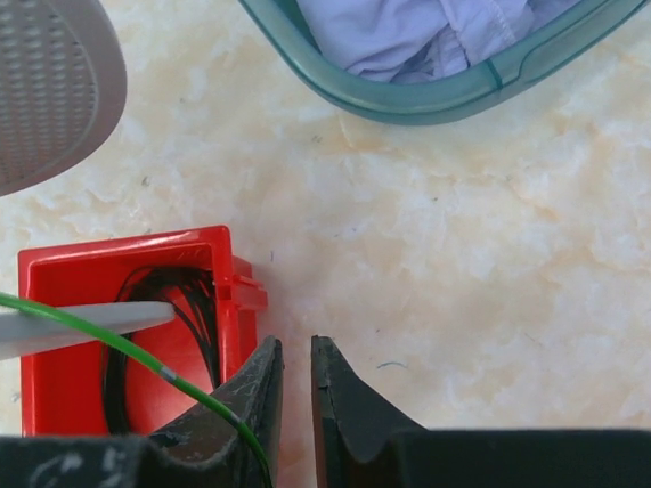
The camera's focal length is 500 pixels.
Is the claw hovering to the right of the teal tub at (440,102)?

No

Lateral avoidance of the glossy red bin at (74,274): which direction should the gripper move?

right

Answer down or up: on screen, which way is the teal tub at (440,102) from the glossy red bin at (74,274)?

up

